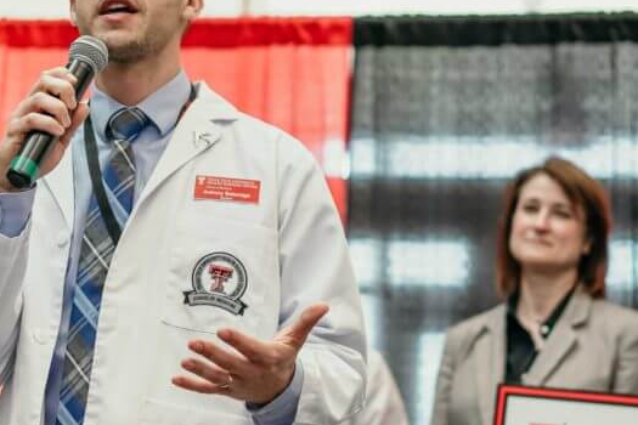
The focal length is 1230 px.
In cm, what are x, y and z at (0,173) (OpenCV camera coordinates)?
(-36, -4, 141)

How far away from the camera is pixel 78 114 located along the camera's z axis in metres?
1.46

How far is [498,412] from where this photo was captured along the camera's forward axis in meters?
2.57

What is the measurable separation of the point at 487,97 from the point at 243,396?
341 centimetres

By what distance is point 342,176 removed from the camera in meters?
4.63

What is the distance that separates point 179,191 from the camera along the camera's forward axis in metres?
1.52

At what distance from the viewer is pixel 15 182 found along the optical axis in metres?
1.40

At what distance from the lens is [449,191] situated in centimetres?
458

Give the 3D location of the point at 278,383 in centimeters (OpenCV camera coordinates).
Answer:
(-4, 18, 133)

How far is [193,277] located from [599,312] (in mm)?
1704

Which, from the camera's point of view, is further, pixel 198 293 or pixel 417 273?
pixel 417 273

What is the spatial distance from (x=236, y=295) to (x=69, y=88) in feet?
1.00

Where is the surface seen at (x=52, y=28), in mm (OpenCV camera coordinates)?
(-1030, -711, 4885)

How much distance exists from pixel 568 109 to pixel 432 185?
0.57 m

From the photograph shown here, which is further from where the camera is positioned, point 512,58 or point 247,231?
point 512,58

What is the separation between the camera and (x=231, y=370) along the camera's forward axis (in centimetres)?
129

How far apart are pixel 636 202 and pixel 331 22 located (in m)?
1.33

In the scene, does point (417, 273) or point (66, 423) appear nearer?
point (66, 423)

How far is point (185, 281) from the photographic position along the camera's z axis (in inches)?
57.6

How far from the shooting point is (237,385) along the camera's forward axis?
131 centimetres

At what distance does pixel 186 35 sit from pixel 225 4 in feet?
1.17
